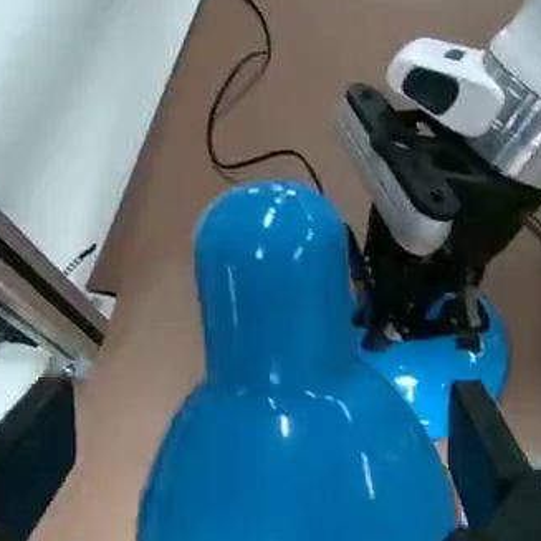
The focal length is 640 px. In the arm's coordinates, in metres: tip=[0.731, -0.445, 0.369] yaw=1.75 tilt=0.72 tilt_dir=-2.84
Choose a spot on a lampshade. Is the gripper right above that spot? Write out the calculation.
Lampshade: pixel (296, 452)
Where the gripper would land: (283, 420)
Gap right in the picture ≈ 0.003 m
Gap up in the picture ≈ -0.009 m
Picture right, in the arm's axes = (cos(yaw), sin(yaw)) = (cos(1.75), sin(1.75)) = (-0.178, 0.984)
Picture up, in the arm's axes = (-sin(yaw), cos(yaw)) = (-0.984, -0.178)
Move = gap right × picture right + gap up × picture up = 0.003 × (-0.178, 0.984) + (-0.009) × (-0.984, -0.178) = (0.008, 0.005) m
Goal = tip + move = (0.731, -0.445) + (0.008, 0.005) = (0.739, -0.440) m
Distance to move = √(0.008² + 0.005²) = 0.009 m
Lined up (within 0.02 m)? 0.009 < 0.02, so yes
